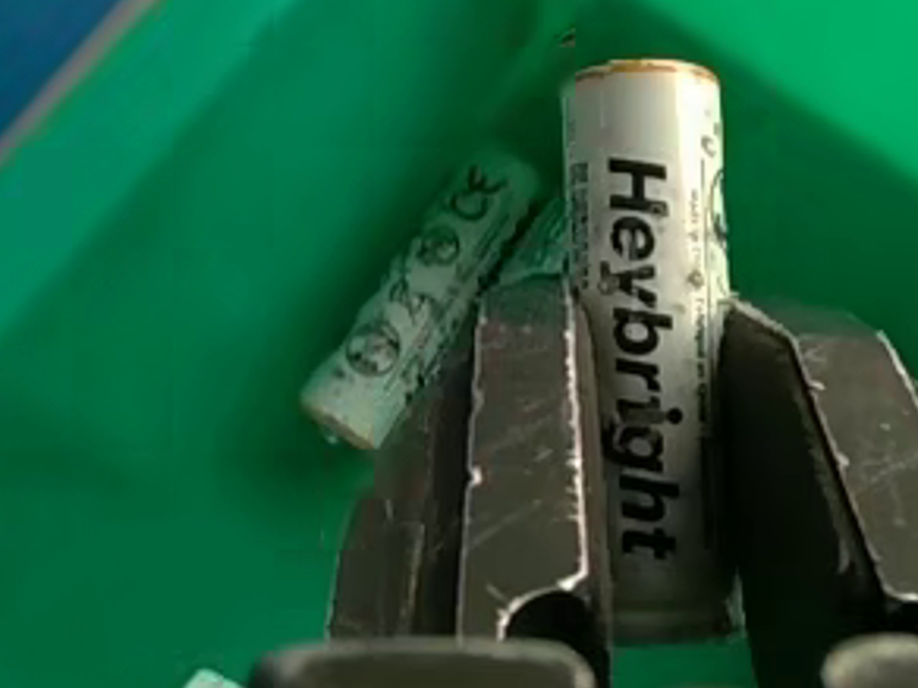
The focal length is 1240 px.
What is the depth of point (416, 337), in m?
0.191
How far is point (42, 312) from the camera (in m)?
0.116
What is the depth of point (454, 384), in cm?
8.5
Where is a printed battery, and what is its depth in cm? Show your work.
Location: (642, 124)
Edges: (639, 60), (664, 638)
Apparent size = √((664 − 639)² + (638 − 60)²) = 579 px
Physical size ≈ 4.7 cm
Depth = focal length × physical size ÷ apparent size = 1240 × 4.7 ÷ 579 = 10.1 cm
